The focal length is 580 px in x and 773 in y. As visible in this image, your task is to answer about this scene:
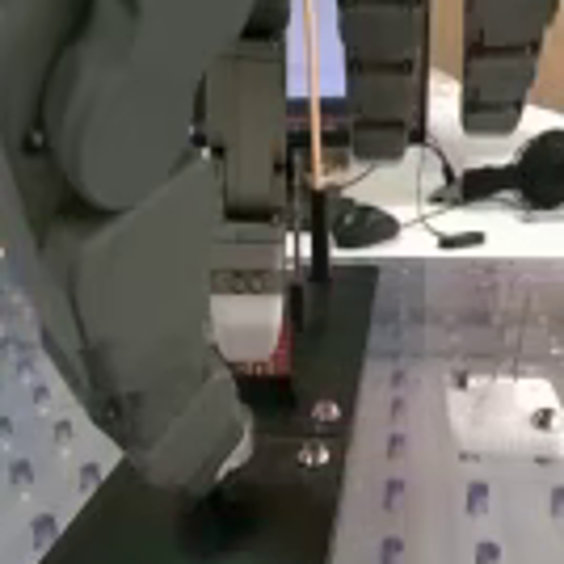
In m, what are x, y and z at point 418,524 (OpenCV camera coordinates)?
(0.037, 0.050, 0.151)

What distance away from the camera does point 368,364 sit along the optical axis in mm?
248

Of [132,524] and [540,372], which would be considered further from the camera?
[540,372]

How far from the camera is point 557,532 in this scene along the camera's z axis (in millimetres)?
143

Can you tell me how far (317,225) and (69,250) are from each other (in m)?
0.271

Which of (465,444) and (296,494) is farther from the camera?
(465,444)

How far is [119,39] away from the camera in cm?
6.6

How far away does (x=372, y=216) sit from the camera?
0.754 meters

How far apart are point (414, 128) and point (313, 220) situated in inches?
26.72

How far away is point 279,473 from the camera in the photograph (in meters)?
0.165

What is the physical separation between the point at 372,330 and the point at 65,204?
8.75 inches

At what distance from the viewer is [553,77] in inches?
87.41

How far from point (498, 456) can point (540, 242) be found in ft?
2.025

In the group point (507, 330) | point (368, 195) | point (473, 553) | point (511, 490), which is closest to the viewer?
point (473, 553)

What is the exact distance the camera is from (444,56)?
2.491 meters

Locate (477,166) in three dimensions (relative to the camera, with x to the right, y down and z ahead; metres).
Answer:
(0.356, -0.159, 1.034)

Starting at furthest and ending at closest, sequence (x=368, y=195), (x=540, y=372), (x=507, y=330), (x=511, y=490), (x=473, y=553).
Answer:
1. (x=368, y=195)
2. (x=507, y=330)
3. (x=540, y=372)
4. (x=511, y=490)
5. (x=473, y=553)

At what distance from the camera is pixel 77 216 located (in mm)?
74

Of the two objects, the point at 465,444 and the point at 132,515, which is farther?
the point at 465,444

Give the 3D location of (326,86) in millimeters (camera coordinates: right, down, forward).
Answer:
(78, -253, 1015)

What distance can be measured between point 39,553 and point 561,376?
7.56 inches

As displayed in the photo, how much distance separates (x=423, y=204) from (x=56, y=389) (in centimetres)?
81.8

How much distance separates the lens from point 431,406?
0.210m
